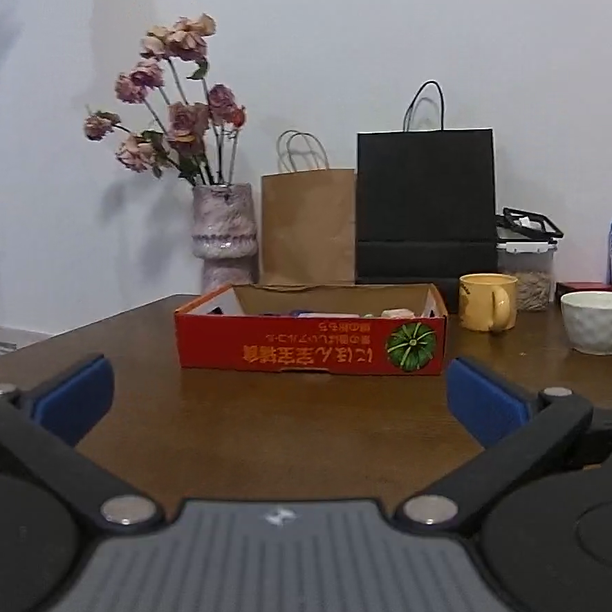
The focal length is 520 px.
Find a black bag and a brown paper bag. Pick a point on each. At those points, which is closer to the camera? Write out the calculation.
Black bag: pixel (423, 208), depth ~ 88.7 cm
Brown paper bag: pixel (306, 227), depth ~ 101.0 cm
Depths: 88.7 < 101.0
Closer: black bag
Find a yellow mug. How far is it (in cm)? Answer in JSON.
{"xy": [486, 300], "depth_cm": 73.0}
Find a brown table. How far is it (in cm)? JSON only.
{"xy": [281, 423], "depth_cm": 46.0}
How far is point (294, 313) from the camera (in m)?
0.81
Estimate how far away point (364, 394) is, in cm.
52.2
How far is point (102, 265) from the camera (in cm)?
127.2
